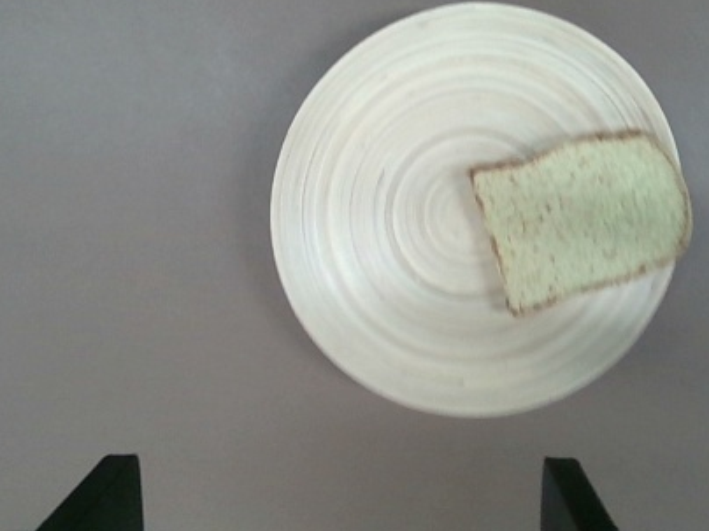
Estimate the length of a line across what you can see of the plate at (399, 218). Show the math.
True span ~ 31.1 cm
Opposite edges: (466, 415), (478, 2)
Span in pixels = sqrt((478 - 466)**2 + (415 - 2)**2) = 413 px
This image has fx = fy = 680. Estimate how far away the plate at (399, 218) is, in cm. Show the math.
Depth = focal length * true span / span in pixels = 680 * 31.1 / 413 = 51.2 cm
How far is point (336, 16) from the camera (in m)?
0.513
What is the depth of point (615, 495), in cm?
57.3
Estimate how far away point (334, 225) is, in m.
0.515
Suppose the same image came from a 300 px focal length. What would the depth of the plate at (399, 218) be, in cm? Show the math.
Depth = focal length * true span / span in pixels = 300 * 31.1 / 413 = 22.6 cm
